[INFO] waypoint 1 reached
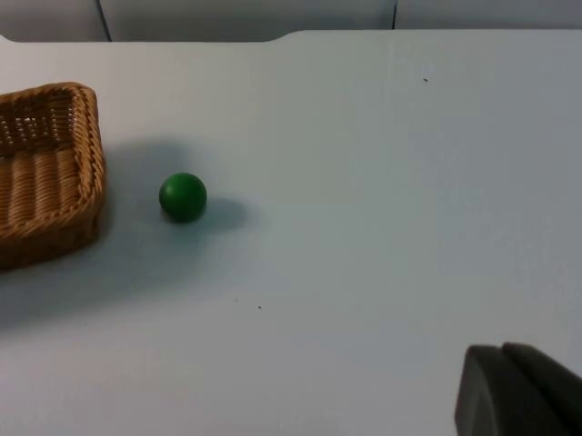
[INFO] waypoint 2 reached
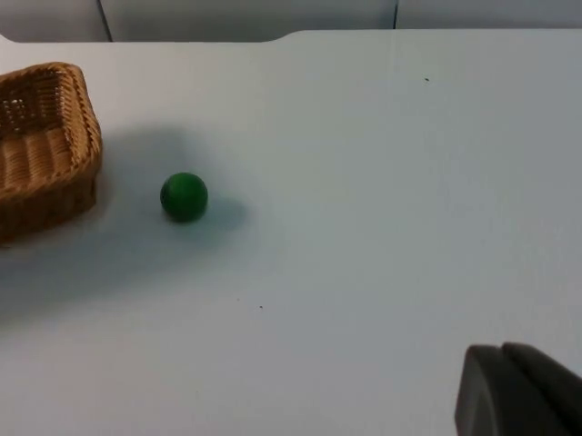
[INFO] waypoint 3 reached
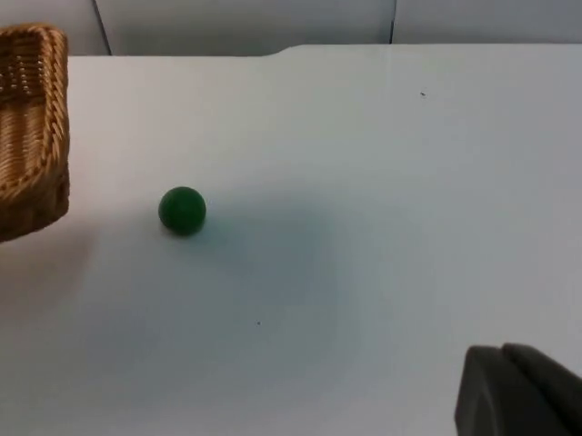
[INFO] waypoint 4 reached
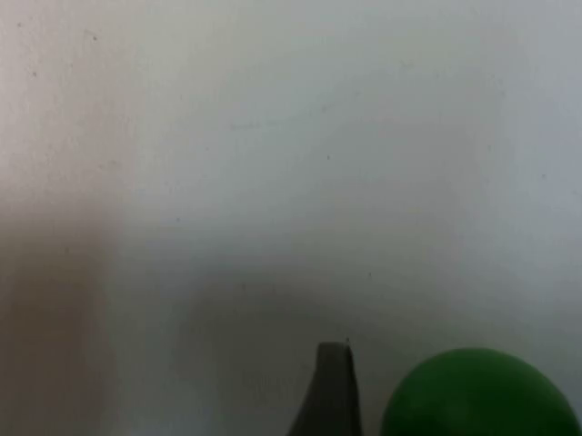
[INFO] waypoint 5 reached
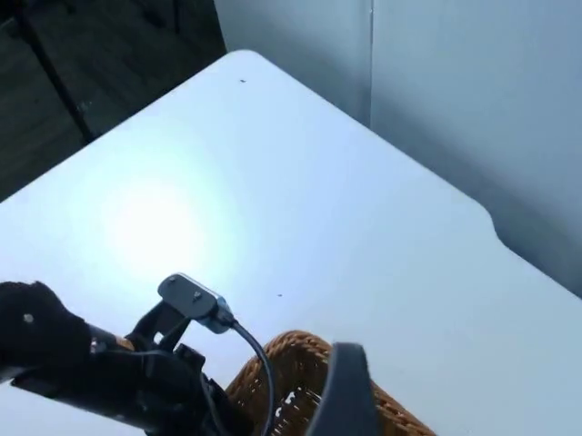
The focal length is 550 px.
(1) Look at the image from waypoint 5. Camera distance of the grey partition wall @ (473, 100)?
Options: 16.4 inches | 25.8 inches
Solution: 25.8 inches
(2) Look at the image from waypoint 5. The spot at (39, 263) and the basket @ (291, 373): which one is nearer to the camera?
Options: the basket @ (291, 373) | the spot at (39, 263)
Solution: the basket @ (291, 373)
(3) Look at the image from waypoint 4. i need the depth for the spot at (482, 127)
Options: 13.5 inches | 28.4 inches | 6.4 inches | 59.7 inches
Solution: 6.4 inches
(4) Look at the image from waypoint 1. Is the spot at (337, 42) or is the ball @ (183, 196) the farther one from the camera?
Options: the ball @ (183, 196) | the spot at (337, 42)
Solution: the spot at (337, 42)
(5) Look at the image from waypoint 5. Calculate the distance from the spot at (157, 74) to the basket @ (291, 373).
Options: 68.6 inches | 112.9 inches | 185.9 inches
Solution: 68.6 inches
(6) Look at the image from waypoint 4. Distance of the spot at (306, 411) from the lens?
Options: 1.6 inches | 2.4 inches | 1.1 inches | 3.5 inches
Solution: 3.5 inches
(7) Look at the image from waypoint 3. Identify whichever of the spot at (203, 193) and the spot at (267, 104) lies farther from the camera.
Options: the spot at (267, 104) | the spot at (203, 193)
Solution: the spot at (267, 104)
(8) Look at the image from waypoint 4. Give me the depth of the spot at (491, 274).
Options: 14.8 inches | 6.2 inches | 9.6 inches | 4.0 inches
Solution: 6.2 inches
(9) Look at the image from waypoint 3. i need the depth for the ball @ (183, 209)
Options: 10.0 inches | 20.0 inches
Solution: 20.0 inches
